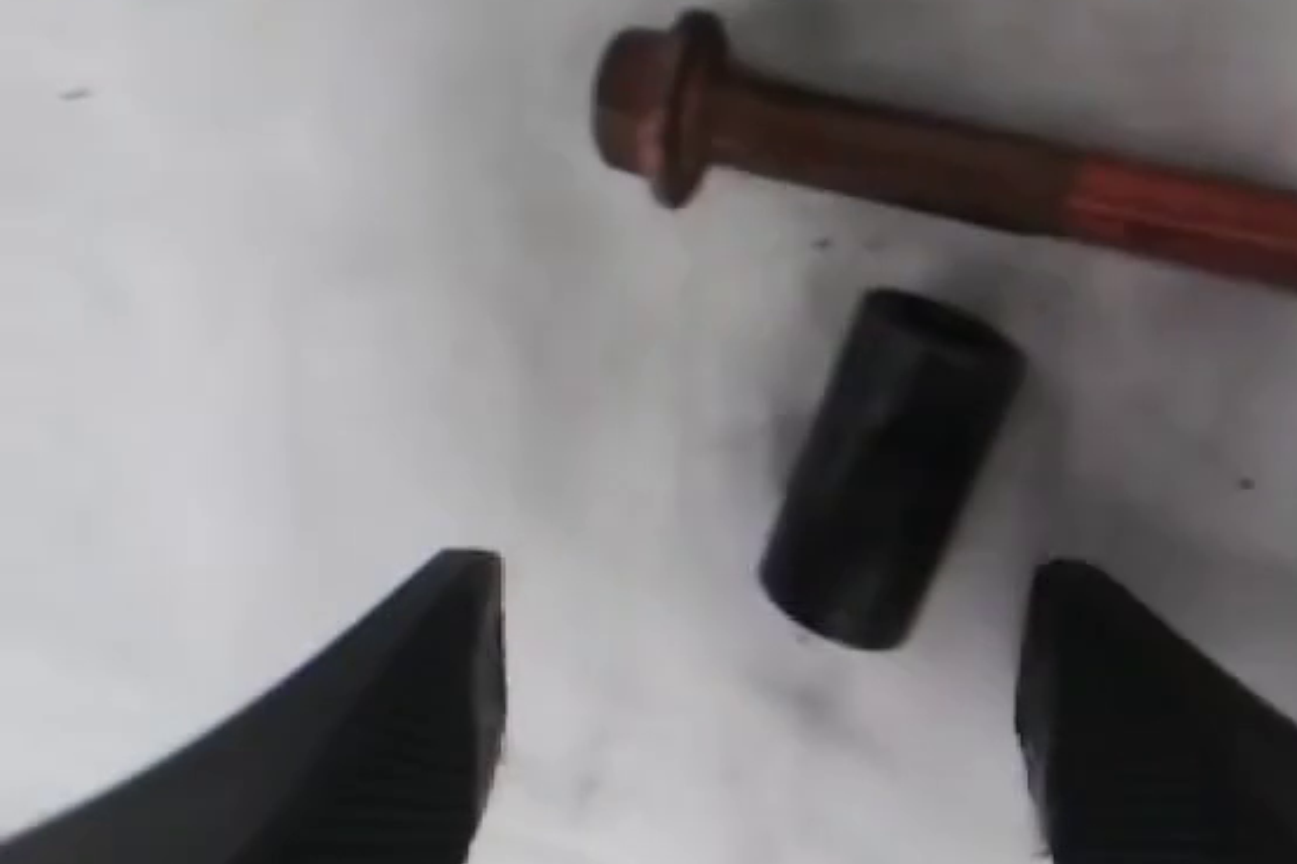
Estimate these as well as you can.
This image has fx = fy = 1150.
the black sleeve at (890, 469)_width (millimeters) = 17
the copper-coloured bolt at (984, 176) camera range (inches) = 4
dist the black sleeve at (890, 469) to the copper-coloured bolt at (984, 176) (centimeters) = 3
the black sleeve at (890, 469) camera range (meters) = 0.11
